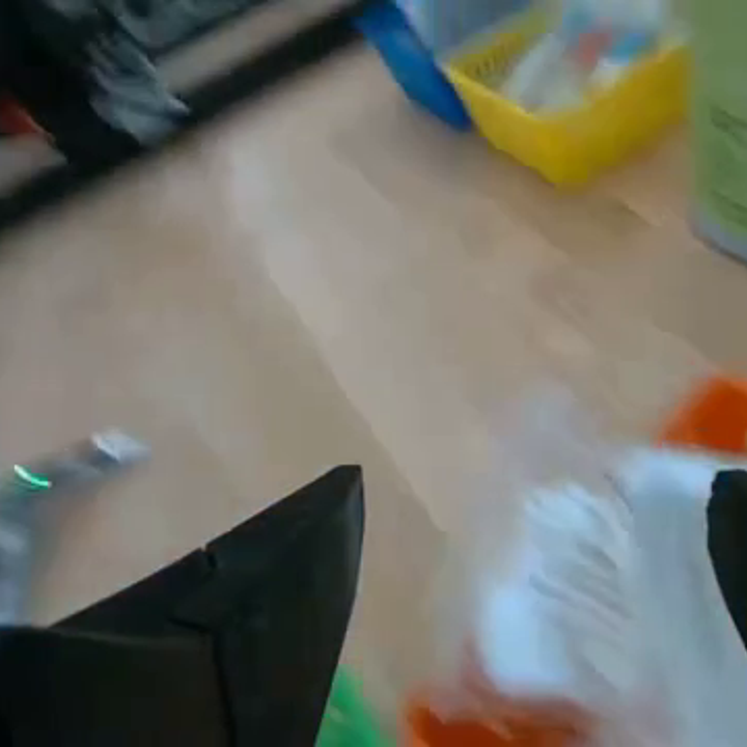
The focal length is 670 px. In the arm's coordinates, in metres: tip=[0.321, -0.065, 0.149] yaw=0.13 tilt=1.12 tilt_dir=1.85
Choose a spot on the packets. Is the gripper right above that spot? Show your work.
Packets: at (631, 542)
Spot straight below the gripper: (592, 644)
Error right in the picture ≈ 0.013 m
Error up in the picture ≈ 0.023 m
Picture right, in the arm's axes = (cos(yaw), sin(yaw)) = (cos(0.13), sin(0.13)) = (0.992, 0.130)
Picture up, in the arm's axes = (-sin(yaw), cos(yaw)) = (-0.130, 0.992)
Move = error right · picture right + error up · picture up = 0.013 · (0.992, 0.130) + 0.023 · (-0.130, 0.992) = (0.010, 0.025) m
Goal = tip + move = (0.321, -0.065) + (0.010, 0.025) = (0.331, -0.040) m
Length of the move = √(0.010² + 0.025²) = 0.027 m
Lined up (within 0.02 m)? 0.027 ≥ 0.02, so no
